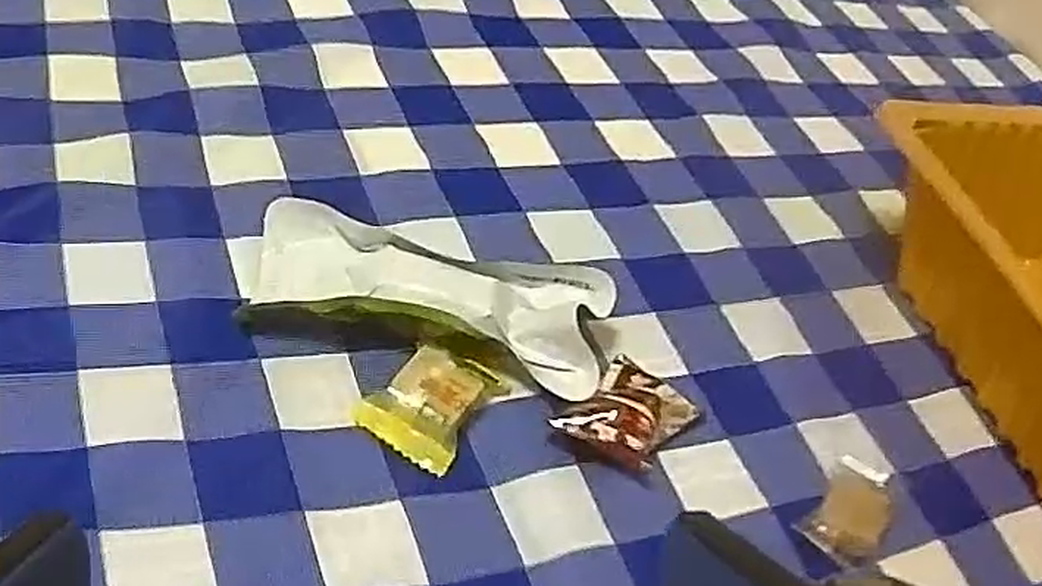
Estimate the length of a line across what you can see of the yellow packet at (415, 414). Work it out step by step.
Real size ≈ 3.4 cm
Opposite edges: (394, 450), (452, 354)
Size in the image = √((452 - 394)² + (450 - 354)²) = 112 px
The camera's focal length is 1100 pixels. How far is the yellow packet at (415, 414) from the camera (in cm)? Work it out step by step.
Depth = focal length × real size / size in the image = 1100 × 3.4 / 112 = 33.4 cm
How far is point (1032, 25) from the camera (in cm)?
59.8
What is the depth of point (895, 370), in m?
0.37
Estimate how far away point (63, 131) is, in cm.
39.2
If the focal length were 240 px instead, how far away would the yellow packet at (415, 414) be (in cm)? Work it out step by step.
Depth = focal length × real size / size in the image = 240 × 3.4 / 112 = 7.3 cm
